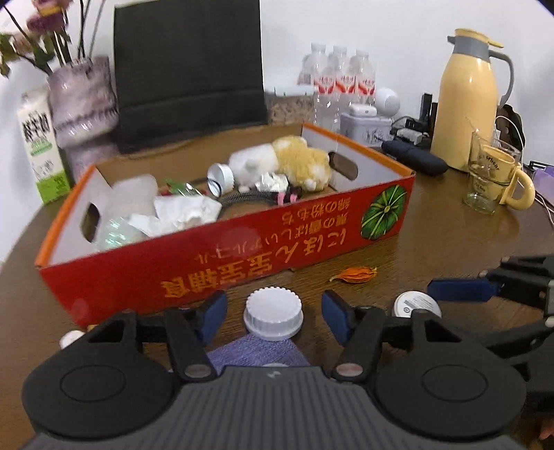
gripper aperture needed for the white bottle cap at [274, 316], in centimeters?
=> 3.8
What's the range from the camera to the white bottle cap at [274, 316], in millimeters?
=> 155
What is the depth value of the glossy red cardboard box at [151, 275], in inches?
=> 6.2
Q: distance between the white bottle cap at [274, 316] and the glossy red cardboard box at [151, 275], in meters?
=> 0.086
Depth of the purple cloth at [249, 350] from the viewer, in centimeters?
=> 15.2
